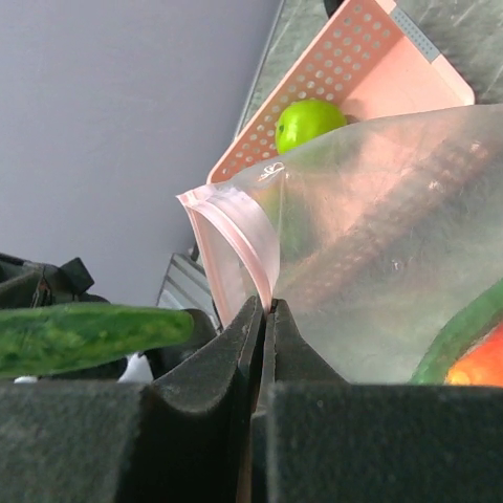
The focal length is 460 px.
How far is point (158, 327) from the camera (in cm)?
20.1
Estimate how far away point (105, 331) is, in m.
0.189
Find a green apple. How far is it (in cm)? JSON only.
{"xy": [311, 117], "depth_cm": 47.9}
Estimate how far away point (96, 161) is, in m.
0.652
